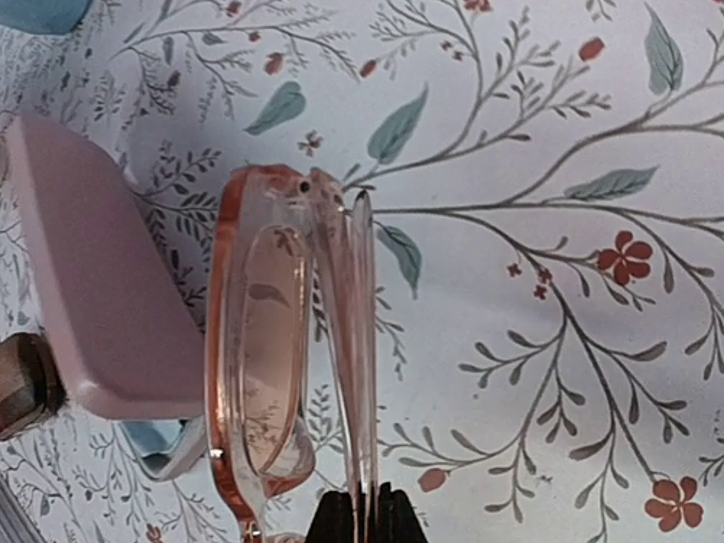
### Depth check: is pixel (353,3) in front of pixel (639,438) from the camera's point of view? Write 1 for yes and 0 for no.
0

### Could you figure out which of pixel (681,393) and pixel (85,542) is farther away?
pixel (85,542)

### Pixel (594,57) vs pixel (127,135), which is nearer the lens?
pixel (594,57)

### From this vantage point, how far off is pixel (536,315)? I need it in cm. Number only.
14

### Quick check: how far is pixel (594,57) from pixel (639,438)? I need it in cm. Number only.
12

